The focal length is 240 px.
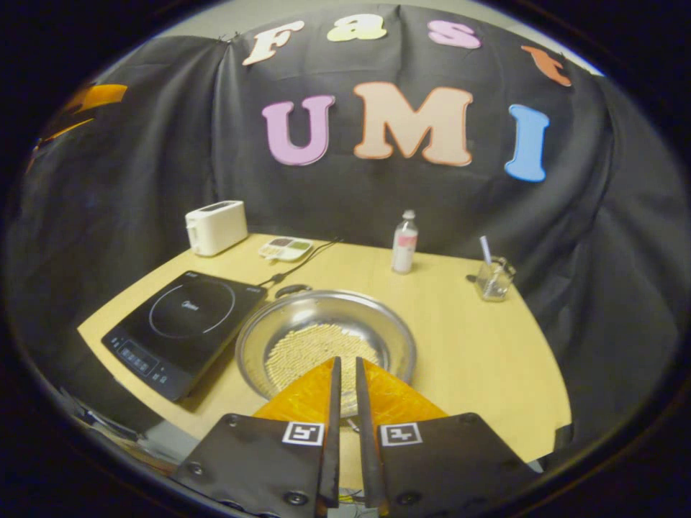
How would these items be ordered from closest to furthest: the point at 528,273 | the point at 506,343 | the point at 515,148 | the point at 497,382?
the point at 497,382 → the point at 506,343 → the point at 515,148 → the point at 528,273

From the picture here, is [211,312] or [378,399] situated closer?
[378,399]

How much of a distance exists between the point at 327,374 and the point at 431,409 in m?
0.062

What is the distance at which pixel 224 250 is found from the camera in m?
0.754

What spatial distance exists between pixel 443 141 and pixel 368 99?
0.281m

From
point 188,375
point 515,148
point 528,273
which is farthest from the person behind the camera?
point 528,273

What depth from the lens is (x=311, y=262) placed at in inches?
28.01

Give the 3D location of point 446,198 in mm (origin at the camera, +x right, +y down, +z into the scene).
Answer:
(327, -227, 680)

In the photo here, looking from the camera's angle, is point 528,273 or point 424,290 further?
point 528,273

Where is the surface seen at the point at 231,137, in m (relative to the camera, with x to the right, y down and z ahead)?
(-0.473, -0.574, 0.748)

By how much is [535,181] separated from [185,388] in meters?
1.048

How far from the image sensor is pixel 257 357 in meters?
0.315

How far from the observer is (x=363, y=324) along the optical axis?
0.400 m

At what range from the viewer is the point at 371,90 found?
54.4 centimetres

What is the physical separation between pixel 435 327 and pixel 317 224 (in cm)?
59.3

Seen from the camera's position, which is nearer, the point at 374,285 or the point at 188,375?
the point at 188,375

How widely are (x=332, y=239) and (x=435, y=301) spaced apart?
0.475m

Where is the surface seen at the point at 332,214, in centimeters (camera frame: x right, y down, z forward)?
(-4.8, -18.4, 81.9)

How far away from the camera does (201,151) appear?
79.7 centimetres

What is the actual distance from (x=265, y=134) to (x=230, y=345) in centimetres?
79.5

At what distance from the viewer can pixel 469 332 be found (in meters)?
0.429

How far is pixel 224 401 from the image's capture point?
251mm

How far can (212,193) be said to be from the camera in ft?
3.003
